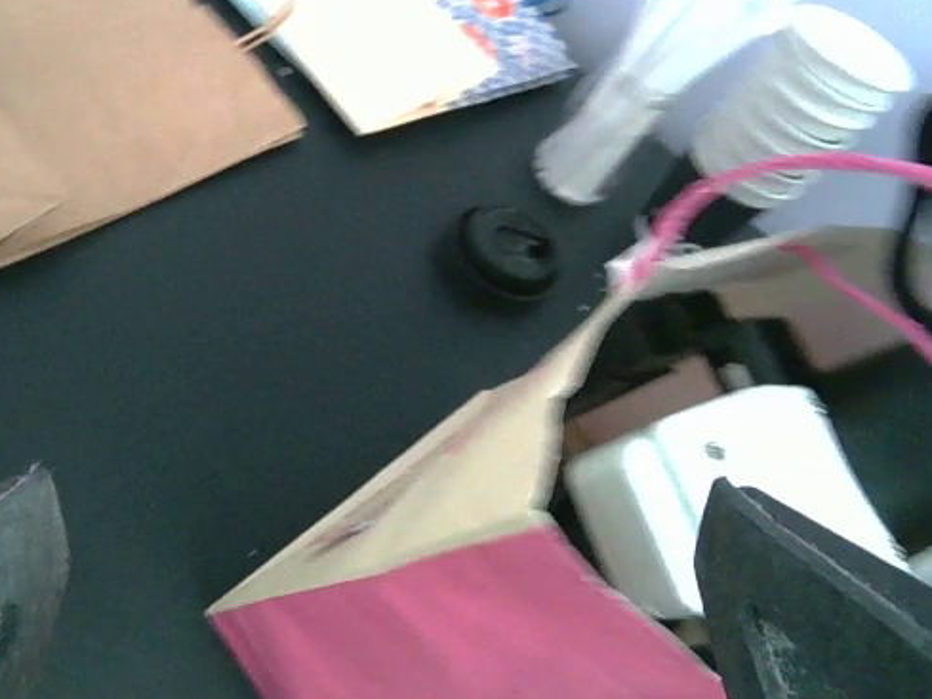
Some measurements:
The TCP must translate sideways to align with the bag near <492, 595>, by 25 mm right.
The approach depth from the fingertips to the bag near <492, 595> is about 49 mm.
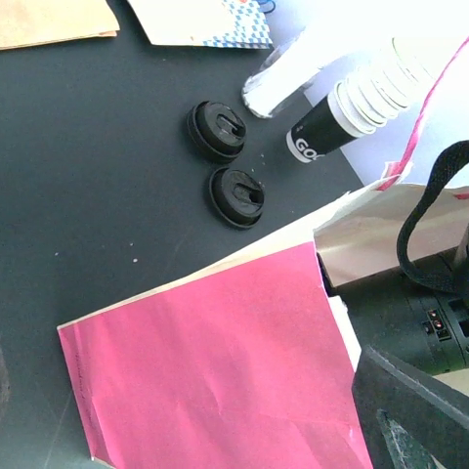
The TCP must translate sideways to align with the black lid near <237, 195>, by 68 mm right.
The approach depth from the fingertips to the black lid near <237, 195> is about 390 mm.
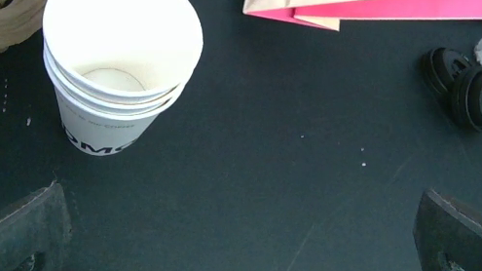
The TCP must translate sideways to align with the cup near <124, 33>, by 87 mm left.
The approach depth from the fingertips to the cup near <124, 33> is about 189 mm.
